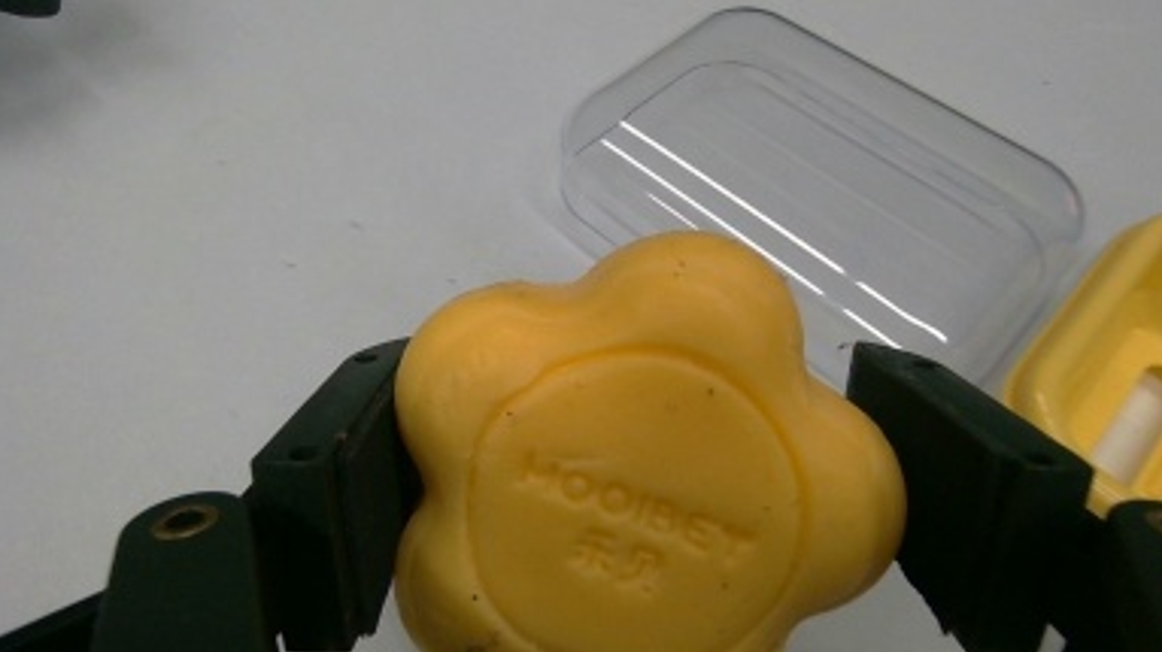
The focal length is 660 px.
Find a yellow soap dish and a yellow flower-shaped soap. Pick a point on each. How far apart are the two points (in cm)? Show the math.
Yellow soap dish: pixel (1118, 374), depth ≈ 16.2 cm
Yellow flower-shaped soap: pixel (662, 507), depth ≈ 7.1 cm
Difference across the image ≈ 12.5 cm
Depth difference = 16.2 − 7.1 = 9.1 cm
Straight-line distance = √(difference across the image² + depth difference²) = √(12.5² + 9.1²) = 15.5 cm
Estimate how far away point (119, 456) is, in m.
0.160
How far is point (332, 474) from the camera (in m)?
0.066
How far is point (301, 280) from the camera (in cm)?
18.6
